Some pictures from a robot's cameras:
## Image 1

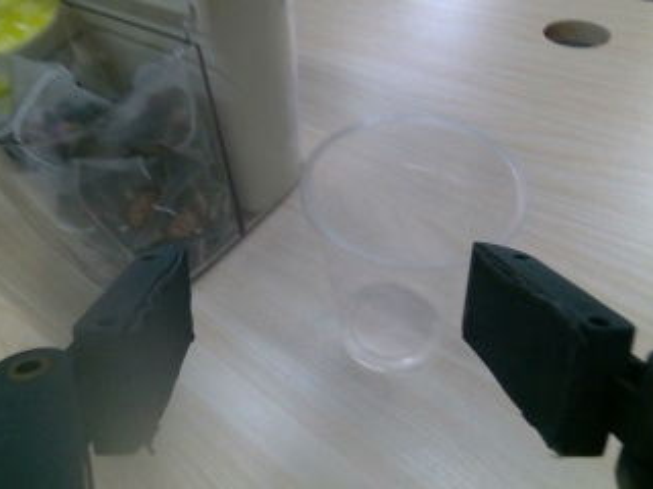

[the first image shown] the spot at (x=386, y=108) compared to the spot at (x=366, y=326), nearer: spot at (x=366, y=326)
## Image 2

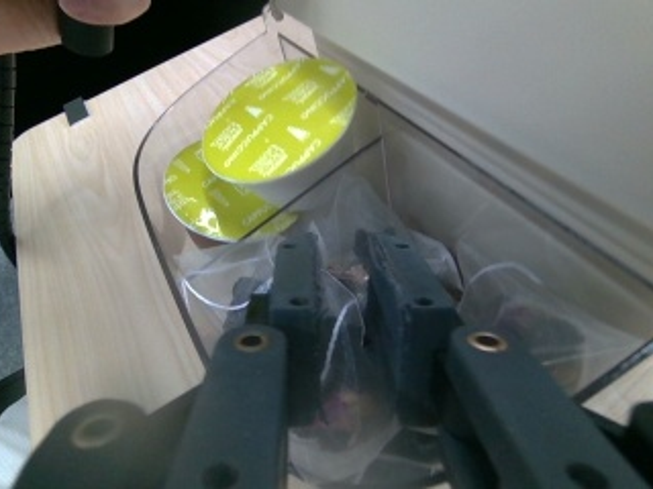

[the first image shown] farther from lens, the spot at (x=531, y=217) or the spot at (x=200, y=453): spot at (x=531, y=217)
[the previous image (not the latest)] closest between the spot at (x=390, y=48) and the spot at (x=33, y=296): spot at (x=33, y=296)
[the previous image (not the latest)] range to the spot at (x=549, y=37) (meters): 0.40
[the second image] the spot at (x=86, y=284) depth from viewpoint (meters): 0.27
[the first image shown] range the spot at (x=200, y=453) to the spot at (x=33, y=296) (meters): 0.14
